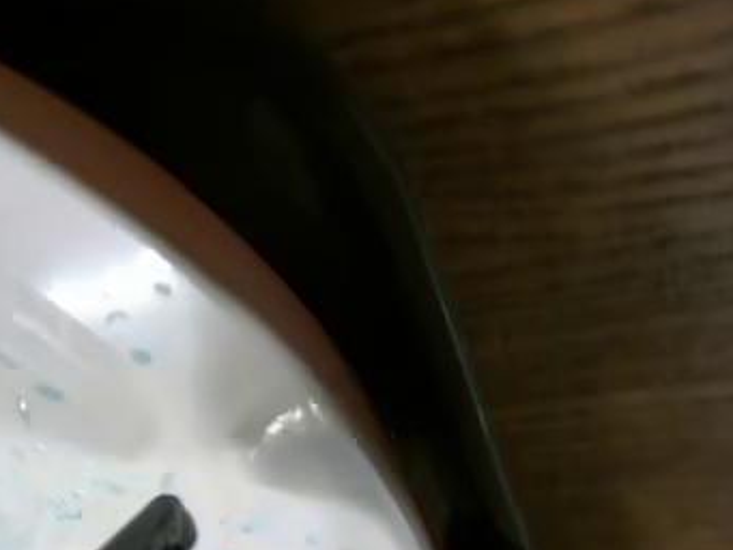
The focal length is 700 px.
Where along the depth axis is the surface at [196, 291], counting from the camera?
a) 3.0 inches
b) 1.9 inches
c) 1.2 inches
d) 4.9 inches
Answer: a
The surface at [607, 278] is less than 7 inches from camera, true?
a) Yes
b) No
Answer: a
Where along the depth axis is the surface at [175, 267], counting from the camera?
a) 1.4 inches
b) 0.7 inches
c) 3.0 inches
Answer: c
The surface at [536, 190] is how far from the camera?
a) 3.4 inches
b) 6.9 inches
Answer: a
